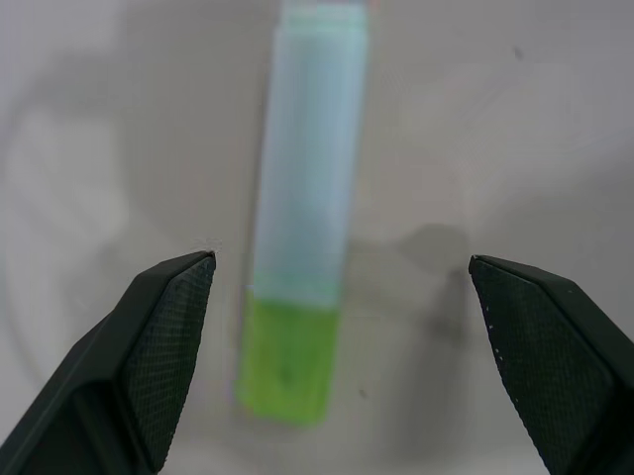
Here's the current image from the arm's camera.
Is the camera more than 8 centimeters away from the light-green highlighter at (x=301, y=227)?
Yep.

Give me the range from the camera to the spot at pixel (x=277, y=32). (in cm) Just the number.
9.9

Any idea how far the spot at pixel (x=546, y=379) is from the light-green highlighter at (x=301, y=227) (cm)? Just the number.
6.2

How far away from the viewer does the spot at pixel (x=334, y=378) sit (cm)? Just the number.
10.8

